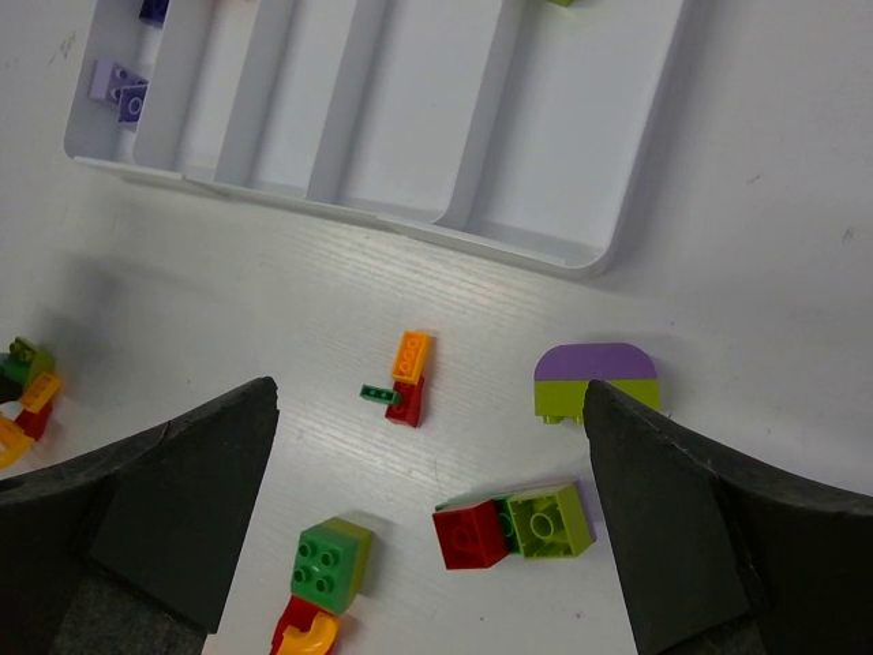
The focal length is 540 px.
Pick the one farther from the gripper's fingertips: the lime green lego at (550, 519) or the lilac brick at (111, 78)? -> The lilac brick.
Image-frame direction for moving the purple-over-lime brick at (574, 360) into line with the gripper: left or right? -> Left.
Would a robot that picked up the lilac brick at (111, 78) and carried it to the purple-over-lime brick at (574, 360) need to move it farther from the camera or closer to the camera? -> Closer.
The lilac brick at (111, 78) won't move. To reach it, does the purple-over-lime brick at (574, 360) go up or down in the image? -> Up.
